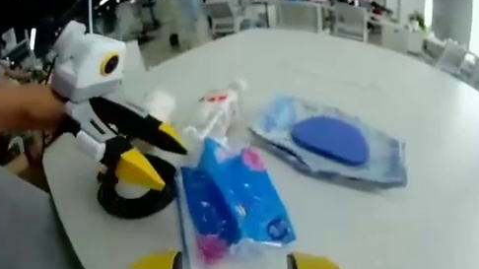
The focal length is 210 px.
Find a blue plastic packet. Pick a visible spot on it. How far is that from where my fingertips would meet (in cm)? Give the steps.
Where the fingertips would meet: at (250, 249), depth ≈ 12.8 cm
Blue plastic packet: at (232, 211), depth ≈ 17.0 cm
Forward = object depth − fingertip depth = 17.0 − 12.8 = 4.2 cm
Right of the fingertips ≈ -1.2 cm
Down from the fingertips ≈ -1.6 cm
Distance = √(forward² + right² + down²) = √(4.2² + (-1.2)² + (-1.6)²) = 4.7 cm
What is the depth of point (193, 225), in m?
0.200
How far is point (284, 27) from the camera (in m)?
2.070
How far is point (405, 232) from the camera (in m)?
0.158
